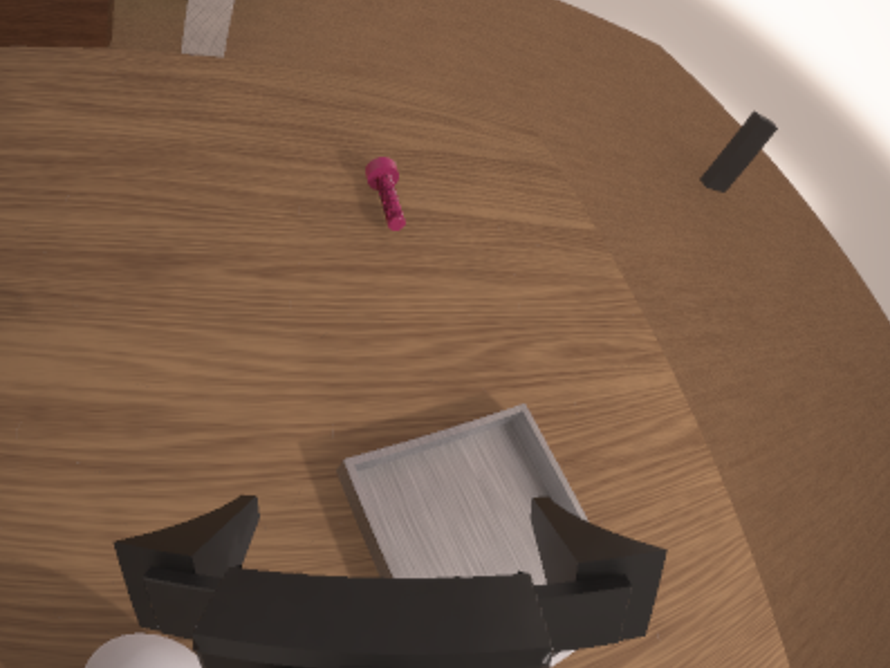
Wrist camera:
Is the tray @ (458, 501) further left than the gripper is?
No
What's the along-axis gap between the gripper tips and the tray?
152 millimeters
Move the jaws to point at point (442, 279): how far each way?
Right by 28 millimeters, up by 51 millimeters
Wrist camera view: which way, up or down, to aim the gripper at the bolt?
Up
